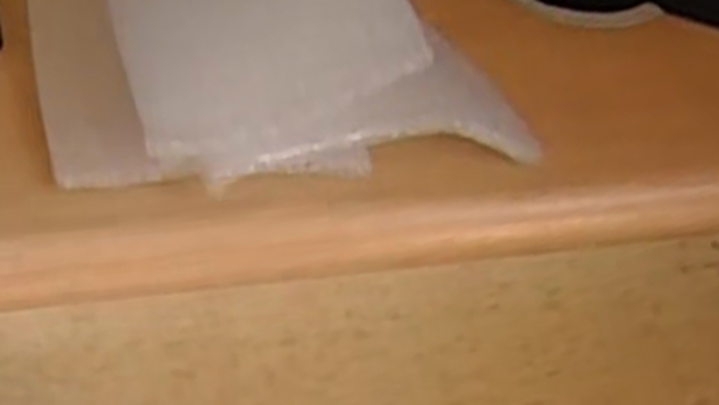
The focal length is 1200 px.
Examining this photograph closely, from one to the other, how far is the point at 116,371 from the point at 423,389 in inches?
4.26

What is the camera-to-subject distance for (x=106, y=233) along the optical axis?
31.1 centimetres

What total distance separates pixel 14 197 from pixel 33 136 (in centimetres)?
2.5

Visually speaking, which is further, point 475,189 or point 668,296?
point 668,296

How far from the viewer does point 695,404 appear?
0.46 metres

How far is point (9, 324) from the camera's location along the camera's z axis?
34.6 centimetres

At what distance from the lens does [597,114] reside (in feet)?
1.20

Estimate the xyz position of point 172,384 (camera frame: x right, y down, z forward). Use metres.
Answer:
(-0.059, 0.057, 0.378)

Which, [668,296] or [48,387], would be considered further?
[668,296]

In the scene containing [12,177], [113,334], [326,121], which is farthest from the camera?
[113,334]

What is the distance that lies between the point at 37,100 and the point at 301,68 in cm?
9.1

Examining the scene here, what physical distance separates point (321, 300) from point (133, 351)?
59mm

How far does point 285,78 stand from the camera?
0.965ft

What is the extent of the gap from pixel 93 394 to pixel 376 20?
0.15 m

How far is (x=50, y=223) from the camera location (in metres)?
0.31

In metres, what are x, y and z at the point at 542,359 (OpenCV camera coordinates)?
(0.064, 0.055, 0.420)

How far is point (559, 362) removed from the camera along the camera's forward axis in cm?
42.4

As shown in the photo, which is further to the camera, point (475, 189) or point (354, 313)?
point (354, 313)

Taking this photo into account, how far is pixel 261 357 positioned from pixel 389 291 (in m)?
0.05

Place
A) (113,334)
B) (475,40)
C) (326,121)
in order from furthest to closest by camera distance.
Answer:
1. (475,40)
2. (113,334)
3. (326,121)

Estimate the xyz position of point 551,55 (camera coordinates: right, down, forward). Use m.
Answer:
(0.062, -0.048, 0.387)

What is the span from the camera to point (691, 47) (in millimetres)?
400

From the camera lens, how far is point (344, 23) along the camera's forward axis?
0.30 meters
